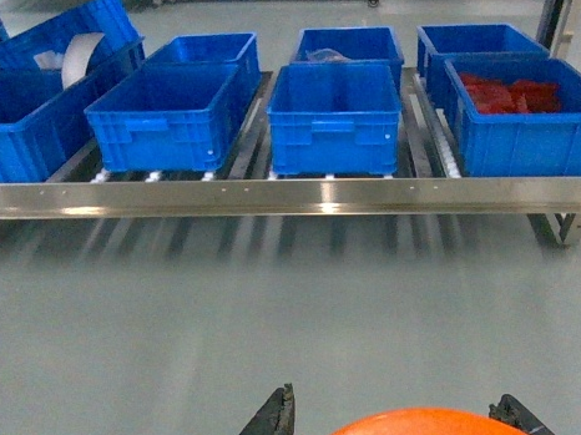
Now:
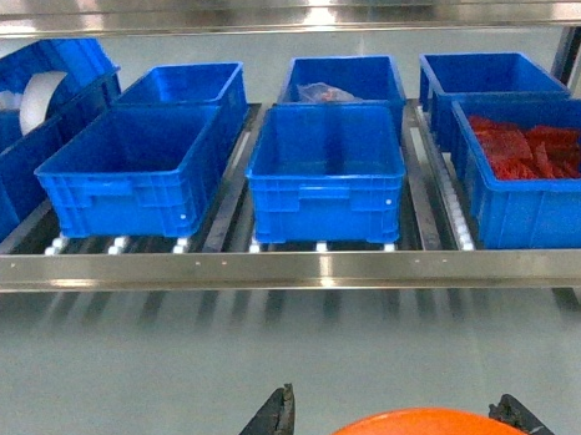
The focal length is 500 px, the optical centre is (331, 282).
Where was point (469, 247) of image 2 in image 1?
[457, 176]
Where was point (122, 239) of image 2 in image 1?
[157, 174]
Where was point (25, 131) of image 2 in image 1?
[67, 85]
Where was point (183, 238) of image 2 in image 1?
[210, 172]
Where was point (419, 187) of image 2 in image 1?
[415, 133]
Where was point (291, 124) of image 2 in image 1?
[302, 78]
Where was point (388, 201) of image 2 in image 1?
[387, 135]
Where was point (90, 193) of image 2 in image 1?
[131, 130]
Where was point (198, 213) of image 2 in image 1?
[222, 152]
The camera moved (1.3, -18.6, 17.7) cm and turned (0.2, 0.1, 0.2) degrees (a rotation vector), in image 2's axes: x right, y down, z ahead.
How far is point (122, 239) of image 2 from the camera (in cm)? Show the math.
Same point in image 1: (157, 174)
Lens distortion: small
Without the rotation = (157, 174) rotated by (-0.2, -0.1, -0.2) degrees = (156, 176)
Disparity in y = 176 − 239 = -63 px
Pixels from centre = 176 − 282 = -106 px
Depth = (focal length × move down − pixels from centre × move ahead) ÷ disparity = (500 × (-18.6) − (-106) × 17.7) ÷ (-63) = (-9300 − (-1876.2)) ÷ (-63) = -7423.8 ÷ (-63) = 117.8 cm
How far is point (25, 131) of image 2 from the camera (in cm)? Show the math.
Same point in image 1: (67, 85)
Lens distortion: small
Without the rotation = (67, 85) rotated by (-0.2, -0.1, -0.2) degrees = (66, 88)
Disparity in y = 88 − 131 = -43 px
Pixels from centre = 88 − 282 = -194 px
Depth = (focal length × move down − pixels from centre × move ahead) ÷ disparity = (500 × (-18.6) − (-194) × 17.7) ÷ (-43) = (-9300 − (-3433.8)) ÷ (-43) = -5866.2 ÷ (-43) = 136.4 cm
